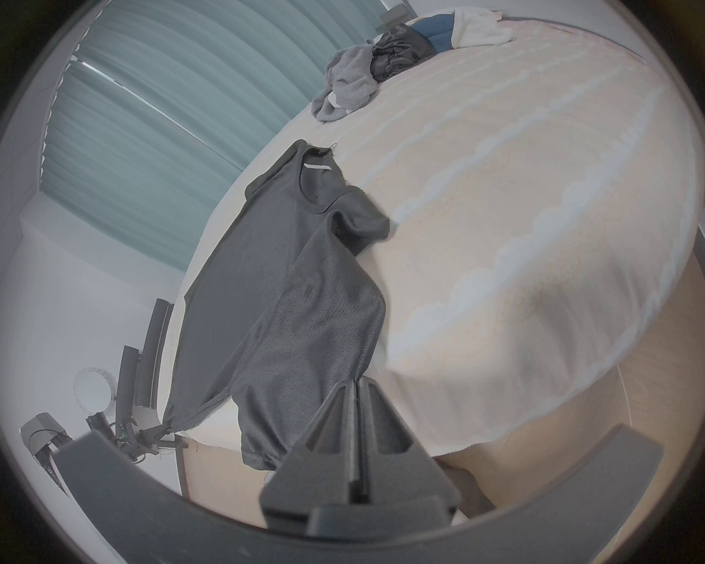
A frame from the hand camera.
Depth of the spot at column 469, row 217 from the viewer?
4 inches

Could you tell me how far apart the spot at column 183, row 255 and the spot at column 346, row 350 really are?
109 inches

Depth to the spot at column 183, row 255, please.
74 inches

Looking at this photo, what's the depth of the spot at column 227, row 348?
8 inches

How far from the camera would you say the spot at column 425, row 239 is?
4 inches

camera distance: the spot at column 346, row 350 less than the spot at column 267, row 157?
yes

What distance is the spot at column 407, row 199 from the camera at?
5 inches

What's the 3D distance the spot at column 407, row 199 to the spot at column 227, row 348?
10 inches

